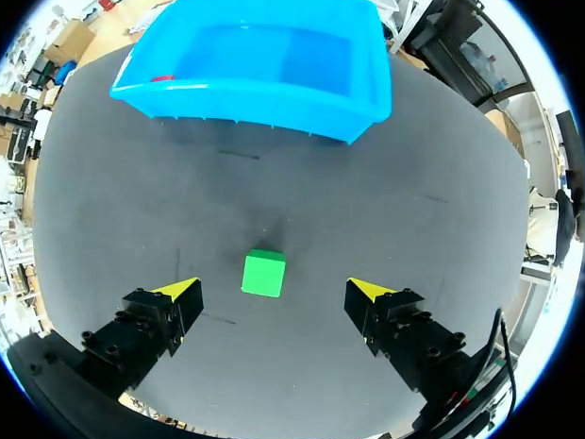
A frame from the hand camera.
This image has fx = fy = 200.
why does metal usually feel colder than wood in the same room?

metal conducts heat away from your skin faster than wood does.

camera to the box @ 257,86 distance pls
(Unit: mm)

96

Compare the green cube @ 263,273 with the spot at 182,232: which one is closer to the camera?

green cube @ 263,273

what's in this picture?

it's a wide-angle view looking down at a dark grey table in a cluttered room, with two black robot grippers with yellow tips, a small green cube and a bright blue plastic bin.

As seen in the photo, which lies farther from the camera: the spot at 304,334 or the spot at 246,290?

spot at 304,334

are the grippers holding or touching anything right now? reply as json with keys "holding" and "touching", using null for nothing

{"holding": null, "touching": null}

Please tell me the depth of the spot at 392,303 as seen from the camera. (Unit: mm)

71

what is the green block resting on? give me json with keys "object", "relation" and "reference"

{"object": "green block", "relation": "on", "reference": "dark grey table"}

